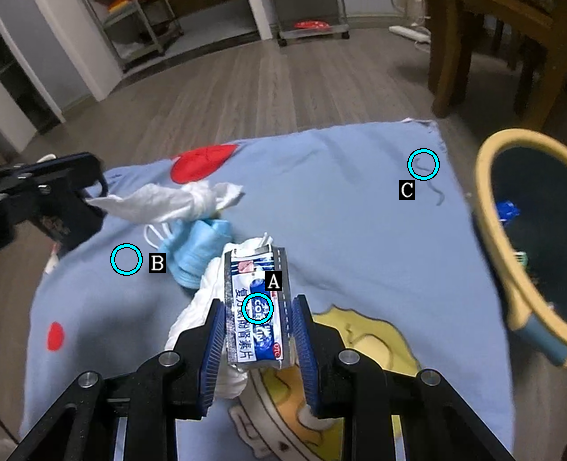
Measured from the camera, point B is 26 cm away.
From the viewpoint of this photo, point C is 24 cm away.
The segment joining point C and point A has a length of 22 cm.
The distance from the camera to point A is 12 cm.
